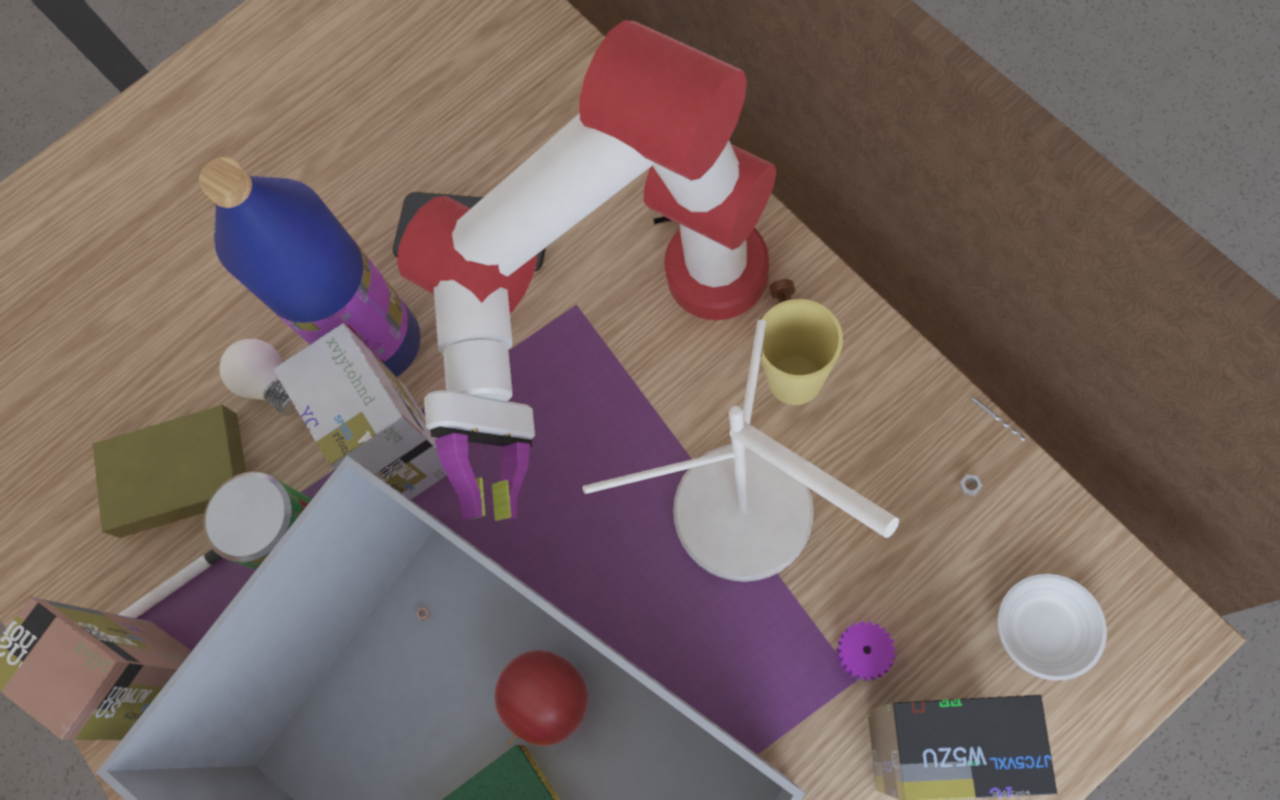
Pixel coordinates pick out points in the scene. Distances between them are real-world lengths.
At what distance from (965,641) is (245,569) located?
2.074ft

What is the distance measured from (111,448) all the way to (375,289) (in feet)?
1.017

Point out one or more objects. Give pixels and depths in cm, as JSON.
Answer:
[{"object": "cup", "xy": [799, 349], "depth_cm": 91.1}, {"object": "bottle", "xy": [305, 262], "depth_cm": 78.4}]

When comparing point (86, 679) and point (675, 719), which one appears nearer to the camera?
point (86, 679)

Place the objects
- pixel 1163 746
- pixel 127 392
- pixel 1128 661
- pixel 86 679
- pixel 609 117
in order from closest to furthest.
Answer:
pixel 609 117
pixel 86 679
pixel 1128 661
pixel 127 392
pixel 1163 746

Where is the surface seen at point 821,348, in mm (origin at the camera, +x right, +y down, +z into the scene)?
(151, -43, 884)

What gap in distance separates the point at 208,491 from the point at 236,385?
0.099 meters

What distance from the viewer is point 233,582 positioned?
0.958m

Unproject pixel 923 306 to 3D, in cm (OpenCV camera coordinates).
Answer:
(29.6, -9.8, 111.1)

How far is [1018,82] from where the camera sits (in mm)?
2085

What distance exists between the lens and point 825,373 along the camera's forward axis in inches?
32.65

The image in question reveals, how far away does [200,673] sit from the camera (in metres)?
0.732

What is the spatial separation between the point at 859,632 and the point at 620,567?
209 millimetres

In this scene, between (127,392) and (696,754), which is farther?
(127,392)

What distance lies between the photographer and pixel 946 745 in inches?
27.10

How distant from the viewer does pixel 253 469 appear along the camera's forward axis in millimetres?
991

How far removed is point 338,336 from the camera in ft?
2.773

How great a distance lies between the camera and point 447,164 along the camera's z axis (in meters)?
1.070
